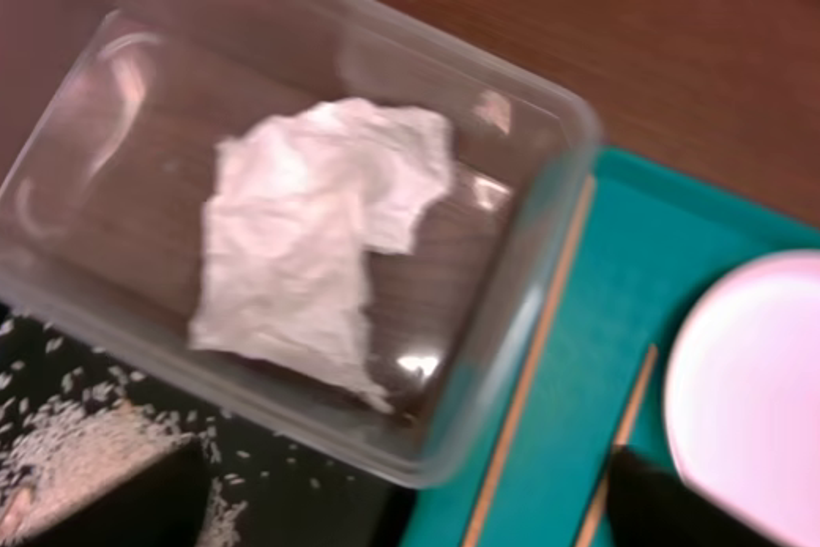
Robot: what's my move to the white tissue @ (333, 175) in my own frame, on all axes? Measure in inches. A rough figure will do. Write numbers in words.
left two inches, up zero inches, forward eight inches

Distance of the pink plate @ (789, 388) from the lens? Measure in inches. A rough figure will do. Write numbers in words.
twelve inches

What's the spacing between the jaw tips and the teal tray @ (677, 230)? Measure in inches. A rough figure will do. Write numbers in words.
eleven inches

In order to align with the pink plate, should the arm translate left or right?
right

